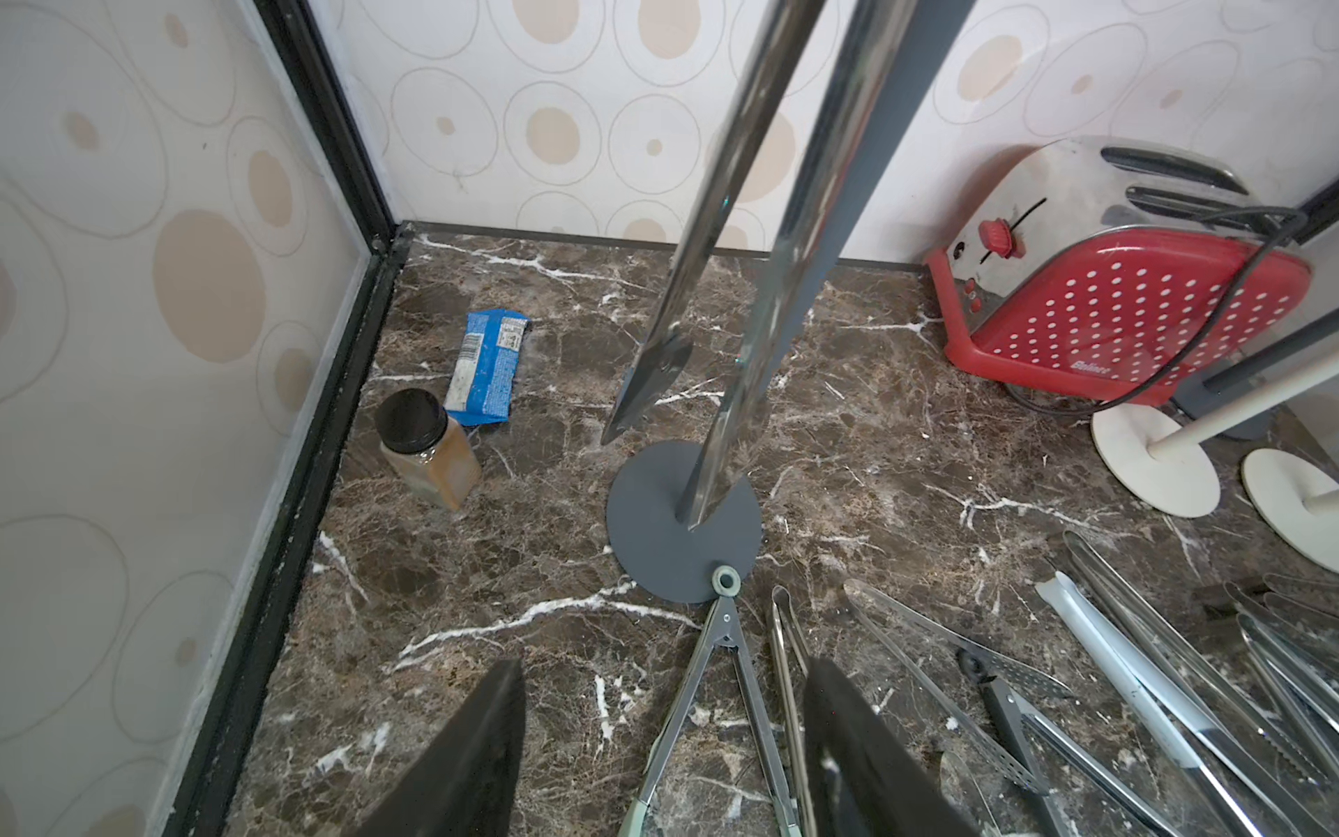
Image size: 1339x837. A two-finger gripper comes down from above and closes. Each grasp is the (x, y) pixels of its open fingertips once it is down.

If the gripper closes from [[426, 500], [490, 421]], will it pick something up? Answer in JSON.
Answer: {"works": false, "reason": "slips"}

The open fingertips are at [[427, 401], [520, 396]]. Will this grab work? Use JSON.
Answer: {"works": false, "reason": "finger_hits_object"}

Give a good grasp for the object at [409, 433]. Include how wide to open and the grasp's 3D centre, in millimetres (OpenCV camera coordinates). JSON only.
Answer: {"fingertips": [[372, 445], [474, 438]], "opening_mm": 68, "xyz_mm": [-174, 16, 340]}

